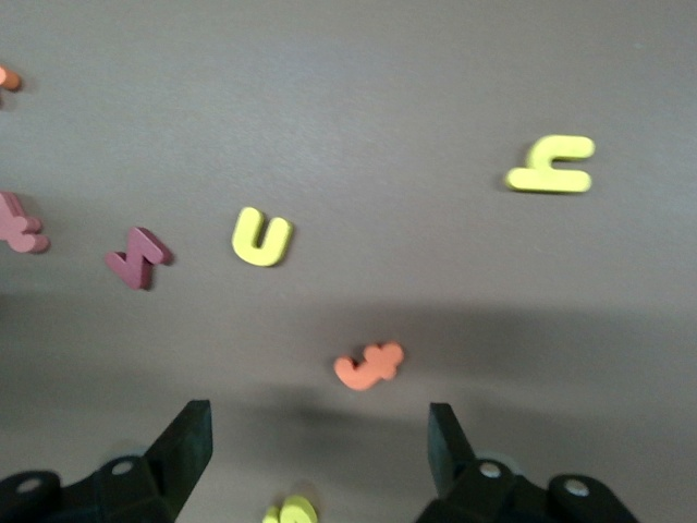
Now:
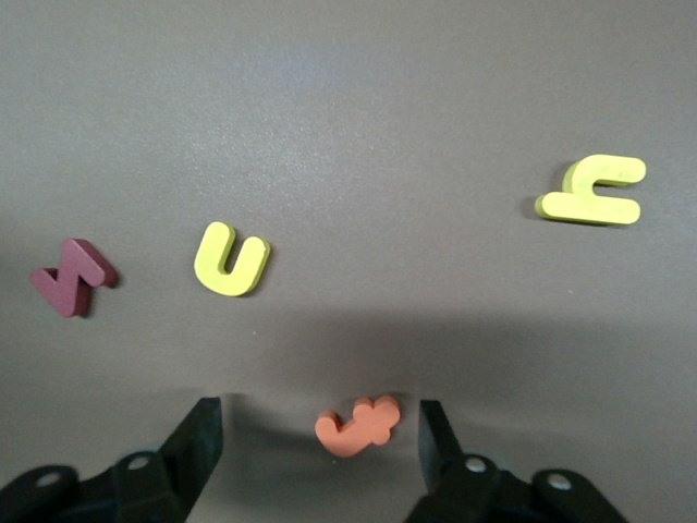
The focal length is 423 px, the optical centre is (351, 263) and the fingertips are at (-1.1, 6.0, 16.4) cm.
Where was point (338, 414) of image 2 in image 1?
[353, 357]
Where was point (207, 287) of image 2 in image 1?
[243, 259]
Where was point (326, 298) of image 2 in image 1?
[339, 264]
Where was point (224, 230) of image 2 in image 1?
[255, 214]
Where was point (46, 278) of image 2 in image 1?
[117, 259]
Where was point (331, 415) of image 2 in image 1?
[347, 358]
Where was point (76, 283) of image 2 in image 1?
[141, 263]
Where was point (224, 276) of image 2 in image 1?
[257, 250]
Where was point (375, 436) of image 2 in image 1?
[384, 373]
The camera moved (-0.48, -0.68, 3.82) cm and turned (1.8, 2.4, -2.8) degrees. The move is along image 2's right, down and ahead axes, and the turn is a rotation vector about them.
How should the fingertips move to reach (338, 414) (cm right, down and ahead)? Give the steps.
Same point in image 1: (353, 357)
Lens distortion: small
Without the rotation = (353, 357) rotated by (-1.8, -2.4, 2.8) degrees = (330, 371)
Shift in y = 371 - 414 = -43 px
Pixels from centre = 371 - 263 = 108 px
Depth = (focal length * move down - pixels from centre * move ahead) / shift = (423 * (-0.68) - 108 * 3.82) / (-43) = (-287.64 - 412.56) / (-43) = -700.2 / (-43) = 16.3 cm
Right of the camera = (x - centre x) * depth / focal length = (338 - 351) * 16.3 / 423 = -0.5 cm
Down from the camera = (y - centre y) * depth / focal length = (414 - 263) * 16.3 / 423 = 5.8 cm
From the fingertips = (right, down, depth) - fingertips = (-0.5, 5.8, 16.3) - (-1.1, 6.0, 16.4) = (0.6, -0.2, -0.1) cm
Between the fingers? yes
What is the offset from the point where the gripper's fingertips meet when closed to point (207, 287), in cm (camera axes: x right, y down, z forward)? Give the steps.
Same point in image 1: (243, 259)
Lens distortion: small
Without the rotation = (243, 259) rotated by (-1.8, -2.4, 2.8) degrees = (224, 267)
Shift in y = 267 - 287 = -20 px
Pixels from centre = 267 - 263 = 4 px
Depth = (focal length * move down - pixels from centre * move ahead) / shift = (423 * (-0.68) - 4 * 3.82) / (-20) = (-287.64 - 15.28) / (-20) = -302.92 / (-20) = 15.1 cm
Right of the camera = (x - centre x) * depth / focal length = (207 - 351) * 15.1 / 423 = -5.1 cm
Down from the camera = (y - centre y) * depth / focal length = (287 - 263) * 15.1 / 423 = 0.9 cm
From the fingertips = (right, down, depth) - fingertips = (-5.1, 0.9, 15.1) - (-1.1, 6.0, 16.4) = (-4.0, -5.1, -1.3) cm
Between the fingers? no
